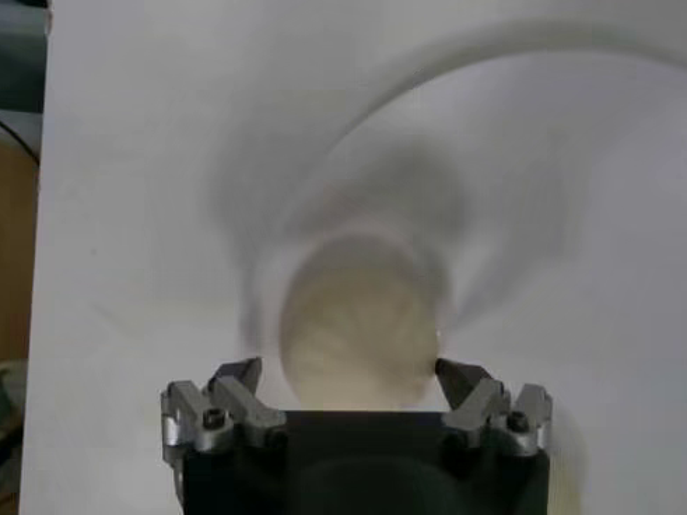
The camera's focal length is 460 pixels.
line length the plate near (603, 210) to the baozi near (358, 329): 14.3 cm.
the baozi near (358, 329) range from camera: 22.5 cm.
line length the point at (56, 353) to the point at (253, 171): 16.0 cm.
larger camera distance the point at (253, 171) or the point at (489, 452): The point at (253, 171).
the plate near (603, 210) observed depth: 24.4 cm.
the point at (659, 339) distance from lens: 25.2 cm.
